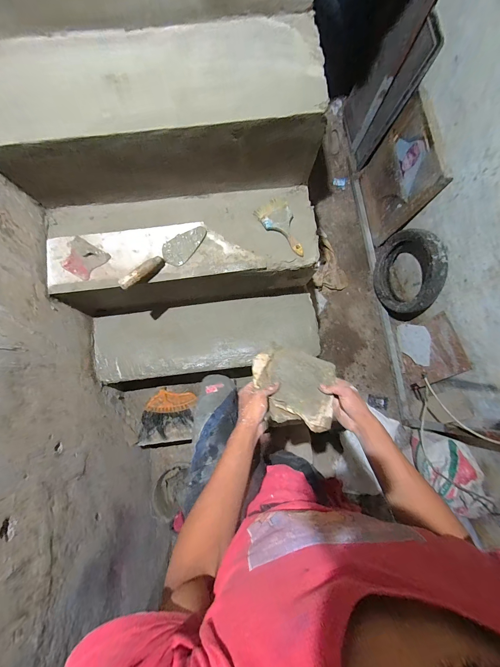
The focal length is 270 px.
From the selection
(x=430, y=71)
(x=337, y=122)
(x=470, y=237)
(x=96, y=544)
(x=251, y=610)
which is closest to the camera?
(x=251, y=610)

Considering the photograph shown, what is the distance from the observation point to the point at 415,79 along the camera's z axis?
5.061 feet

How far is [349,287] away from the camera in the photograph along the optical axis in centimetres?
186.2

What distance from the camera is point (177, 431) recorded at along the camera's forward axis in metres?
1.232

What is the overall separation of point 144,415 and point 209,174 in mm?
974

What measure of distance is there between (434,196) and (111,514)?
2.115 meters

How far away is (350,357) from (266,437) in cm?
81.3

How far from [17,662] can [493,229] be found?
6.687 feet

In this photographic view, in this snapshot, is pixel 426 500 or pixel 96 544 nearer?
pixel 426 500

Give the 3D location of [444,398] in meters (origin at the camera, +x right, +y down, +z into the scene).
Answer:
(1.075, 0.356, 1.501)

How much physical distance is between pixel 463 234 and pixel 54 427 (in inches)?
72.56

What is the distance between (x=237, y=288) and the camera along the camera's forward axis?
40.24 inches

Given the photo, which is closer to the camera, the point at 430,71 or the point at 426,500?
the point at 426,500

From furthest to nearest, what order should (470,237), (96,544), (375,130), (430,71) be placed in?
1. (375,130)
2. (430,71)
3. (470,237)
4. (96,544)

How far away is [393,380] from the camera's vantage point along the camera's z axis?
5.671 feet

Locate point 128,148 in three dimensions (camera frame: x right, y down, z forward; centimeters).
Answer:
(-32.7, -49.6, 72.9)

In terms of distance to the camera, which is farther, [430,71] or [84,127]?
[430,71]

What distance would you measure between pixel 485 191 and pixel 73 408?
6.069ft

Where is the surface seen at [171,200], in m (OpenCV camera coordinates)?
(-0.263, -0.444, 0.906)

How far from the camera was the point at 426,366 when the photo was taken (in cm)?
158.2

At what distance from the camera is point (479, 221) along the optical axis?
4.053ft

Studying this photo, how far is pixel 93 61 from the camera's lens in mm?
652

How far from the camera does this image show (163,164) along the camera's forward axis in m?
0.789
